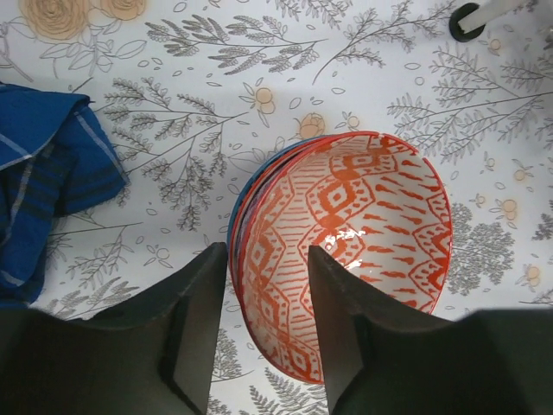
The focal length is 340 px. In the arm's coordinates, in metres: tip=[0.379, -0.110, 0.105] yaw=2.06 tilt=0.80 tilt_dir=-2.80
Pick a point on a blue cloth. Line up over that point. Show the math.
Blue cloth: at (60, 168)
Going straight down, the gripper lands at: (260, 243)
Gap right in the picture ≈ -0.109 m
Gap up in the picture ≈ 0.038 m
Picture right, in the arm's axes = (cos(yaw), sin(yaw)) = (cos(2.06), sin(2.06)) = (-0.470, 0.883)
Picture up, in the arm's axes = (-sin(yaw), cos(yaw)) = (-0.883, -0.470)
Move = gap right × picture right + gap up × picture up = -0.109 × (-0.470, 0.883) + 0.038 × (-0.883, -0.470) = (0.018, -0.114) m
New position = tip + move = (0.379, -0.110) + (0.018, -0.114) = (0.397, -0.224) m
Distance to move = √(0.018² + (-0.114)²) = 0.115 m
Lined up already (within 0.02 m)? 0.115 ≥ 0.02, so no
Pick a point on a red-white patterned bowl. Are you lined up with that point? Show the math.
Red-white patterned bowl: at (359, 196)
Going straight down, the gripper lands at: (260, 243)
Gap right in the picture ≈ 0.055 m
Gap up in the picture ≈ 0.023 m
Picture right, in the arm's axes = (cos(yaw), sin(yaw)) = (cos(2.06), sin(2.06)) = (-0.470, 0.883)
Picture up, in the arm's axes = (-sin(yaw), cos(yaw)) = (-0.883, -0.470)
Move = gap right × picture right + gap up × picture up = 0.055 × (-0.470, 0.883) + 0.023 × (-0.883, -0.470) = (-0.046, 0.038) m
New position = tip + move = (0.379, -0.110) + (-0.046, 0.038) = (0.333, -0.072) m
Distance to move = √((-0.046)² + 0.038²) = 0.060 m
Lined up (within 0.02 m)? 0.060 ≥ 0.02, so no
